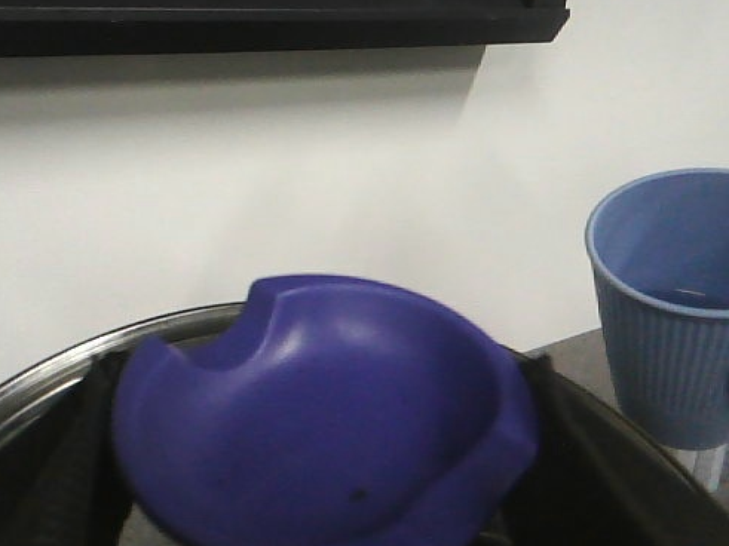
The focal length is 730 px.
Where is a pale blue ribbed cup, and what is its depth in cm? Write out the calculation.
Pixel: (692, 248)
Opposite edges: (693, 169), (693, 448)
Size in the image = 448 − 169 = 279 px
Actual size ≈ 12.0 cm
Depth = focal length × actual size ÷ size in the image = 730 × 12.0 ÷ 279 = 31.4 cm
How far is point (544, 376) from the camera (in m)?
0.106
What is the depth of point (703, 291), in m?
0.314
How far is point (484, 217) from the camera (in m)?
0.612
